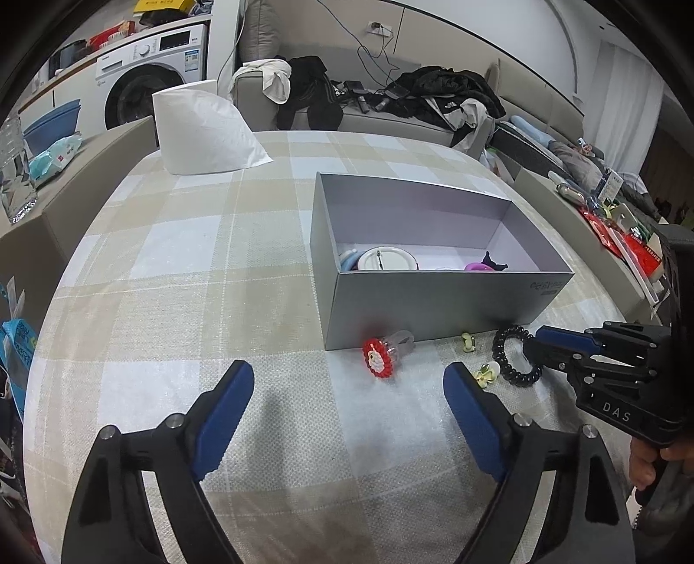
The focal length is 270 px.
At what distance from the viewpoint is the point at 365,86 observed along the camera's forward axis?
1.164 m

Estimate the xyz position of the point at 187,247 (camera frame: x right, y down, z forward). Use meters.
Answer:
(-0.131, -0.040, 0.190)

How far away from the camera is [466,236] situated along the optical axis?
0.231 m

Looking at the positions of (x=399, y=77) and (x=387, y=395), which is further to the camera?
(x=399, y=77)

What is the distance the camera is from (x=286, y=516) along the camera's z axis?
0.294 ft

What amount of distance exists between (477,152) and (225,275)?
1555mm

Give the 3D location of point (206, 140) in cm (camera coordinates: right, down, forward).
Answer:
(-16.9, -18.7, 24.9)

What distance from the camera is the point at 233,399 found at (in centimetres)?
8.9

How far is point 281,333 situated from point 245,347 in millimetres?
23

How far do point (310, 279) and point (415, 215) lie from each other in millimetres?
99

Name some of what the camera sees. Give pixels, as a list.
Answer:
- red flower ring (382, 357)

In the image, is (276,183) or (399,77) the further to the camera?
(399,77)

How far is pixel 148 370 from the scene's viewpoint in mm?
121

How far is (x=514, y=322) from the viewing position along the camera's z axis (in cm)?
18.1

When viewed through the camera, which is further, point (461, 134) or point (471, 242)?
point (461, 134)

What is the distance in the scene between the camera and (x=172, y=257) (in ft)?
0.592

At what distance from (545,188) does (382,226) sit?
411 mm

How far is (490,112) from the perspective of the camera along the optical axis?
3.599 feet
